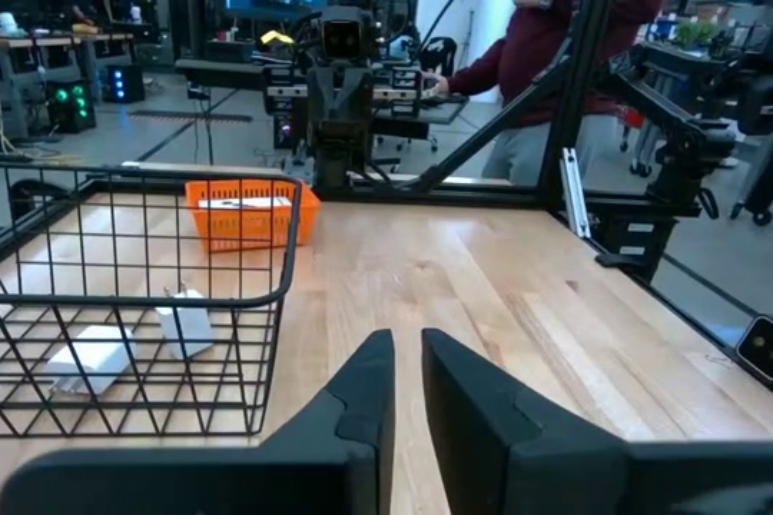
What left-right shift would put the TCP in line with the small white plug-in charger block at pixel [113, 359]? Left by 191mm
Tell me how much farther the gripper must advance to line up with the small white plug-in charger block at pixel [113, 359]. 195mm
